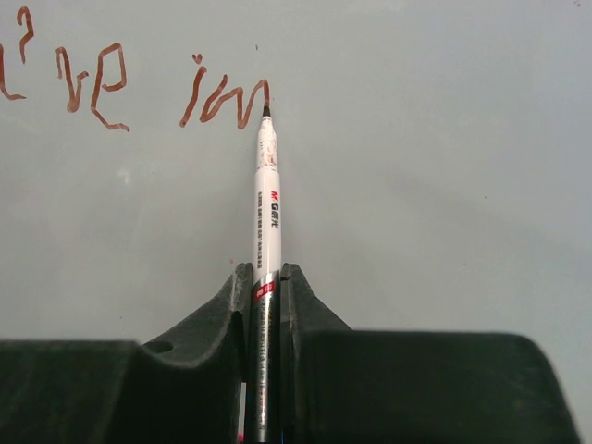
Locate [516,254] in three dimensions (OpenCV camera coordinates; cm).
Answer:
(9.9, 1.5, 18.1)

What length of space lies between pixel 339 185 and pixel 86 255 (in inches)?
5.65

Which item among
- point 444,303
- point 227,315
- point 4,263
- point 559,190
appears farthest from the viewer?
point 4,263

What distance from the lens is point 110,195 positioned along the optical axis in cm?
20.1

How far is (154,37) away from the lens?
168 mm

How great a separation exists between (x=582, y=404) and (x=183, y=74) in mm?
256

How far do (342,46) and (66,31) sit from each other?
0.120m

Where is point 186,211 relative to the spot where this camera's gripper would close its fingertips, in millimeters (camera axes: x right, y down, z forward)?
(-44, -24, 49)

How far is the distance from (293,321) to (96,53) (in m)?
0.156

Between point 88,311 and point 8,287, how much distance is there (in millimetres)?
52

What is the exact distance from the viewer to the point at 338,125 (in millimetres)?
170

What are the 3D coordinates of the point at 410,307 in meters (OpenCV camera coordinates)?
(0.057, 0.042, 0.199)

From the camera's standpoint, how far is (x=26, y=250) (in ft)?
0.730

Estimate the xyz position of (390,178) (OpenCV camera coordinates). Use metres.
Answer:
(0.041, -0.019, 0.176)

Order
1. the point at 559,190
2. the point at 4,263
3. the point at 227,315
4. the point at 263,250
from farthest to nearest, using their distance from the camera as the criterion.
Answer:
the point at 4,263, the point at 559,190, the point at 263,250, the point at 227,315

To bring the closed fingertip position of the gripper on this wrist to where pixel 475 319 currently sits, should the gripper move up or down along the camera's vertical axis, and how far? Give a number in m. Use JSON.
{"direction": "down", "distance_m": 0.029}

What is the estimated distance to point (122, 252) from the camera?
21.3cm

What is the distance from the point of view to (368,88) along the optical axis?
0.535 feet

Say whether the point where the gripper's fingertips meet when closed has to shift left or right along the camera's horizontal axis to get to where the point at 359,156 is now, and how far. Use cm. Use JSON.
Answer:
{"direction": "right", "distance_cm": 3.8}

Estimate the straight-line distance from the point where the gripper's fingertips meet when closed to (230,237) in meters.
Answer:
0.056

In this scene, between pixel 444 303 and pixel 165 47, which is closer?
pixel 165 47

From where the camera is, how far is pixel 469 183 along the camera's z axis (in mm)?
172

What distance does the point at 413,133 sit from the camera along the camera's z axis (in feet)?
0.549

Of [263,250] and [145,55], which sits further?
[145,55]

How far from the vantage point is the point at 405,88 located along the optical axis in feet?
0.528

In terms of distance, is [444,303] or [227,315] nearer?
[227,315]

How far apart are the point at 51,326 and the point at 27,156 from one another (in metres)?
0.107
